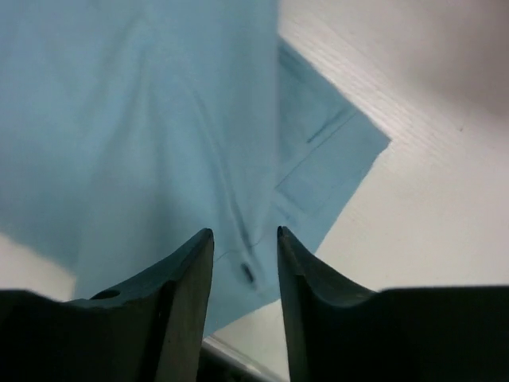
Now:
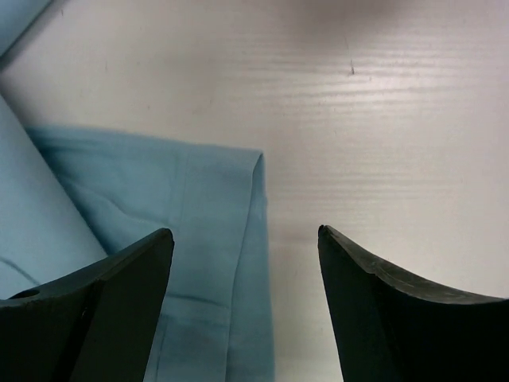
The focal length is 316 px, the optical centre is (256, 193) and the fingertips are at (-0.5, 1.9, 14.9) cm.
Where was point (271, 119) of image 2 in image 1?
[404, 125]
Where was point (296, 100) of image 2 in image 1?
[422, 123]
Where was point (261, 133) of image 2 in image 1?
[396, 128]
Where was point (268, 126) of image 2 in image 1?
[401, 127]
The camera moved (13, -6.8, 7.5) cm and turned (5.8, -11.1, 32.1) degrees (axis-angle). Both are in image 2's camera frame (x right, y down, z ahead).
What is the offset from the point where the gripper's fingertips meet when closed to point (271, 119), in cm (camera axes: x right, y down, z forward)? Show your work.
Match in image 1: (404, 125)
Lens distortion: small
With the camera's turn undone = (404, 125) rotated by (-5.8, 11.1, -32.1) degrees = (420, 61)
Disparity in x = 420 − 271 = 149 px
Pixels from centre = 420 − 256 = 164 px
Depth = (focal length × move right − pixels from centre × move ahead) / disparity = (316 × 13 − 164 × 7.5) / 149 = (4108 − 1230) / 149 = 2878 / 149 = 19.3 cm
Right of the camera = (x − centre x) × depth / focal length = (271 − 256) × 19.3 / 316 = 0.9 cm
Down from the camera = (y − centre y) × depth / focal length = (119 − 193) × 19.3 / 316 = -4.5 cm
From the fingertips = (right, down, depth) − fingertips = (0.9, -4.5, 19.3) − (-0.5, 1.9, 14.9) = (1.4, -6.4, 4.4) cm
Between the fingers? no
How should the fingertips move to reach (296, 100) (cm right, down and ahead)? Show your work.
Match in image 1: (422, 123)
Lens distortion: small
With the camera's turn undone = (422, 123) rotated by (-5.8, 11.1, -32.1) degrees = (437, 48)
Disparity in x = 437 − 296 = 141 px
Pixels from centre = 437 − 256 = 181 px
Depth = (focal length × move right − pixels from centre × move ahead) / disparity = (316 × 13 − 181 × 7.5) / 141 = (4108 − 1357.5) / 141 = 2750.5 / 141 = 19.5 cm
Right of the camera = (x − centre x) × depth / focal length = (296 − 256) × 19.5 / 316 = 2.5 cm
Down from the camera = (y − centre y) × depth / focal length = (100 − 193) × 19.5 / 316 = -5.7 cm
From the fingertips = (right, down, depth) − fingertips = (2.5, -5.7, 19.5) − (-0.5, 1.9, 14.9) = (3.0, -7.6, 4.6) cm
Between the fingers? no
